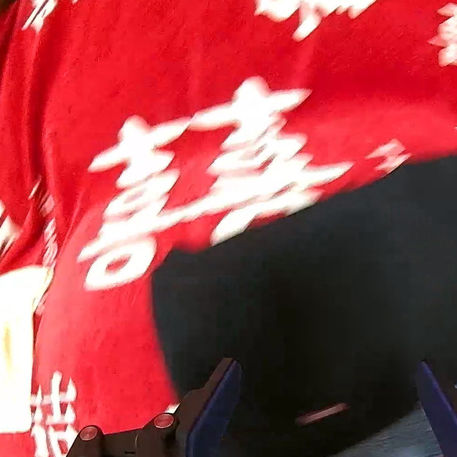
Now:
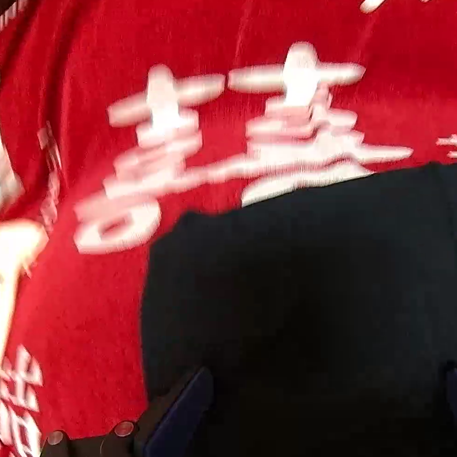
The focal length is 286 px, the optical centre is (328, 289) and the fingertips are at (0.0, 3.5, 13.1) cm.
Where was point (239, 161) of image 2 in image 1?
[207, 197]
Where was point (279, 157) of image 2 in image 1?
[238, 190]
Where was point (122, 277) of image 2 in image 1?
[131, 303]
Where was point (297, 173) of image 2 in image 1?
[254, 202]
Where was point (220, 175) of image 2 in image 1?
[193, 211]
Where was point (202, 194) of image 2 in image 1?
[182, 229]
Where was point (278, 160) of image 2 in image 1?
[238, 193]
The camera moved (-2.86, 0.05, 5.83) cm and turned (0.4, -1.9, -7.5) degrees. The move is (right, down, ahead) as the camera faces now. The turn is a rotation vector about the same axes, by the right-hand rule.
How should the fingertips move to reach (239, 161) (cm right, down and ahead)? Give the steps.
Match in image 1: (207, 197)
Lens distortion: noticeable, but triangulation still works here
Corrected for the turn = (207, 197) rotated by (-0.4, 1.9, 7.5) degrees = (231, 186)
Shift in y = 186 − 161 = 25 px
Pixels from centre = 186 − 289 = -103 px
Depth = (focal length × move down − pixels from centre × move ahead) / shift = (286 × 0.05 − (-103) × 5.83) / 25 = (14.3 − (-600.49)) / 25 = 614.79 / 25 = 24.6 cm
Right of the camera ≈ -8.6 cm
Down from the camera ≈ -12.3 cm
Offset = (right, down, depth) − fingertips = (-8.6, -12.3, 24.6) − (0.0, 3.5, 13.1) = (-8.6, -15.8, 11.5) cm
If I closed now, would that point be between the fingertips? no
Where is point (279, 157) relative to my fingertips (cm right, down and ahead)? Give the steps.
Match in image 1: (238, 190)
Lens distortion: noticeable, but triangulation still works here
Corrected for the turn = (238, 190) rotated by (-0.4, 1.9, 7.5) degrees = (262, 183)
Shift in y = 183 − 157 = 26 px
Pixels from centre = 183 − 289 = -106 px
Depth = (focal length × move down − pixels from centre × move ahead) / shift = (286 × 0.05 − (-106) × 5.83) / 26 = (14.3 − (-617.98)) / 26 = 632.28 / 26 = 24.3 cm
Right of the camera ≈ -4.6 cm
Down from the camera ≈ -12.2 cm
Offset = (right, down, depth) − fingertips = (-4.6, -12.2, 24.3) − (0.0, 3.5, 13.1) = (-4.6, -15.7, 11.2) cm
If I closed now, would that point be between the fingertips? no
